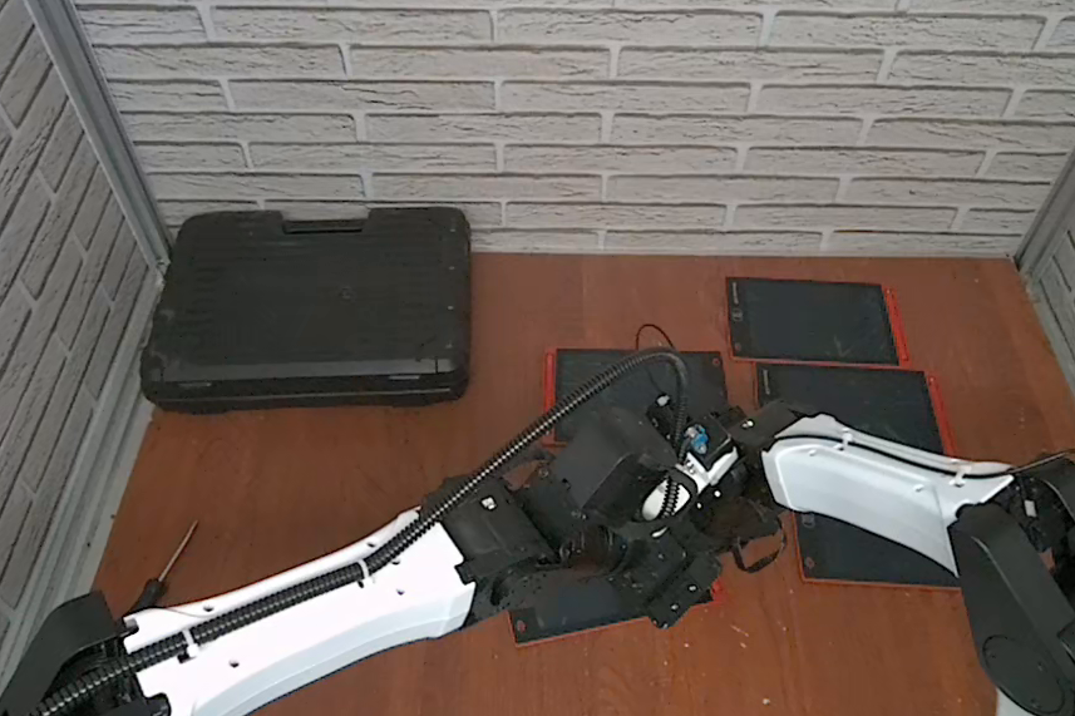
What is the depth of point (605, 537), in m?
0.626
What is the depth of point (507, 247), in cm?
126.2
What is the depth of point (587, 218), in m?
1.233
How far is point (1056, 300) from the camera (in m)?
1.227
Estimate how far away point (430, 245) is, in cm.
115.5
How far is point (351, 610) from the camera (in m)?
0.491
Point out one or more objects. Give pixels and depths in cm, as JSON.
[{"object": "red tablet", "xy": [815, 320], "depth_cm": 116.1}, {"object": "red tablet", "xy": [649, 411], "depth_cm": 81.4}, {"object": "black plastic tool case", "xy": [252, 309], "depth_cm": 106.9}]
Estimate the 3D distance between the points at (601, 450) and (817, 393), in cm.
59.7
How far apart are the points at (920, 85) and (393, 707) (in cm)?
90.1
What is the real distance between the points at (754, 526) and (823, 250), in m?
0.544
